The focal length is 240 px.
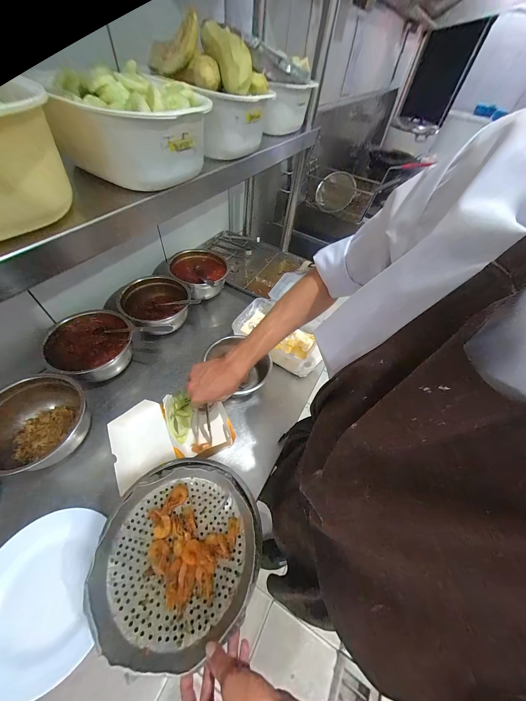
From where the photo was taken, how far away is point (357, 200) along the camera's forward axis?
1.20 meters

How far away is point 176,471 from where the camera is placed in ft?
1.47

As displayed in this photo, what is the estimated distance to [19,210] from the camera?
250mm

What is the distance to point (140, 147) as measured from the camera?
30.5 centimetres

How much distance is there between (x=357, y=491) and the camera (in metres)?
0.21

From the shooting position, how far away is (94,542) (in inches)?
16.89

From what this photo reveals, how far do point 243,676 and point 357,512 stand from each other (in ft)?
0.84

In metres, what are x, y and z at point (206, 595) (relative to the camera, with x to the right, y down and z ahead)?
(-0.089, 0.387, 0.381)

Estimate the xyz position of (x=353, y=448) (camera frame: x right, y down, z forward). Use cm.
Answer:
(8.7, 9.5, 23.4)

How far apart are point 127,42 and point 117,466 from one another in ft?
2.66

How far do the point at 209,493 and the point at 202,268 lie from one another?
0.68 meters

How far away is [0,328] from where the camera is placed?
545mm

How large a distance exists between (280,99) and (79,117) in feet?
1.43

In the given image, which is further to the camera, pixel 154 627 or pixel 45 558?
pixel 45 558

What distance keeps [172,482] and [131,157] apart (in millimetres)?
527

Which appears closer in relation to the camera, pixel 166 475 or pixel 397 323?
pixel 397 323

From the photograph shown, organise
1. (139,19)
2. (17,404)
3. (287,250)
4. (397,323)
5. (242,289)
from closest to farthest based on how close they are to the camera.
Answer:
(397,323), (139,19), (17,404), (242,289), (287,250)

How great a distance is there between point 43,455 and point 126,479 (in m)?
0.17

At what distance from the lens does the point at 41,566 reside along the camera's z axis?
406 mm

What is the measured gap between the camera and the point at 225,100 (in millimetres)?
375

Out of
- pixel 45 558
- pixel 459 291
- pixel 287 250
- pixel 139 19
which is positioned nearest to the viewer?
pixel 459 291

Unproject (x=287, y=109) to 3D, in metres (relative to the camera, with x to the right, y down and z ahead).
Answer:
(0.056, -0.555, 0.556)

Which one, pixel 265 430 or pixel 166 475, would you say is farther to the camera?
pixel 265 430
